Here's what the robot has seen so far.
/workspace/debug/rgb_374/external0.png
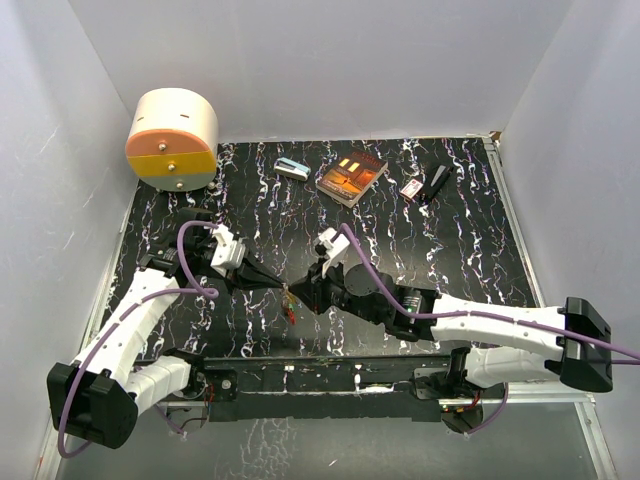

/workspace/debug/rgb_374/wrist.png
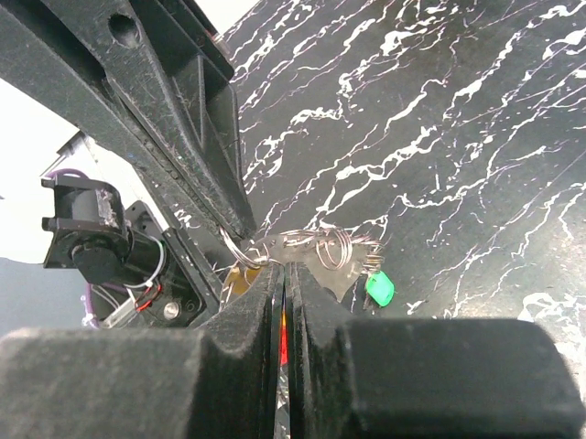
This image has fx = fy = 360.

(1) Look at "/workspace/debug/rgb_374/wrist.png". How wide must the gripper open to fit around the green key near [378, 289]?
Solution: 0.028 m
